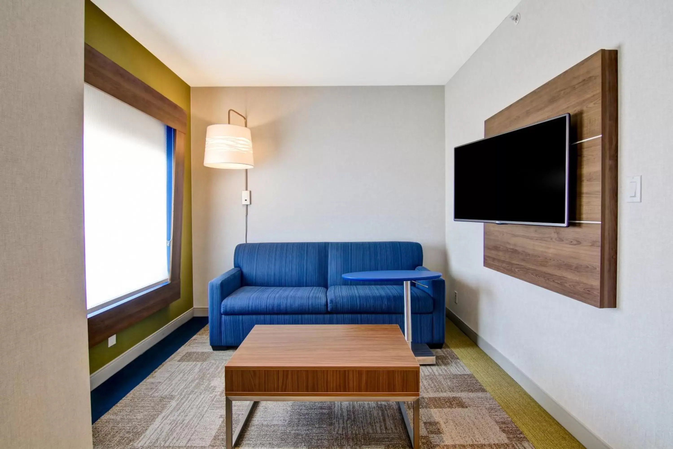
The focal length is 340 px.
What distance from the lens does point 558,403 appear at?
1.89m

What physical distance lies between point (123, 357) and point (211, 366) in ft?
2.23

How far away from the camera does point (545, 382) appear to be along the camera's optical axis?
201 centimetres

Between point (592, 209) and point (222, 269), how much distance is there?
133 inches

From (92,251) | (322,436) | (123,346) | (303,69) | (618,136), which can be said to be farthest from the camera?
(303,69)

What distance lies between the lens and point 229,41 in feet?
8.97

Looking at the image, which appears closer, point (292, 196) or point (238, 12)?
point (238, 12)

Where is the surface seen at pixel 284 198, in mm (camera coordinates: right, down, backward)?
(-570, -286, -3740)

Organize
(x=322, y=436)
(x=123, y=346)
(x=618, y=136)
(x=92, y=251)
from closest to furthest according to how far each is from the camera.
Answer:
(x=618, y=136), (x=322, y=436), (x=92, y=251), (x=123, y=346)

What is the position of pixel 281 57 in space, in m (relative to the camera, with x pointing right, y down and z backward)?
(-0.49, -1.49, -3.03)

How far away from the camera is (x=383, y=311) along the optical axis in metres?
2.85

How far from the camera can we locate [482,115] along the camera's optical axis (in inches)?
109

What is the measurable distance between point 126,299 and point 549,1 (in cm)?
340

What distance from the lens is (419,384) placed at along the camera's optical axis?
1.75 metres

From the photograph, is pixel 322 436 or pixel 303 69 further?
pixel 303 69

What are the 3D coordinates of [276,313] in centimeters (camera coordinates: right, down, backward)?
(-51, 75, -287)

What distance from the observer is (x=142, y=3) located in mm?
2258

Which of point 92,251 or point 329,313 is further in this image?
point 329,313

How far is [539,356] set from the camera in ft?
6.81

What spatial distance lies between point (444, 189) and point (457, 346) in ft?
5.41

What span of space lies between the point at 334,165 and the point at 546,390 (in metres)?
2.68

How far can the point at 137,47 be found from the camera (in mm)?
2773

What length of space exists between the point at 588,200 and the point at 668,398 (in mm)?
837
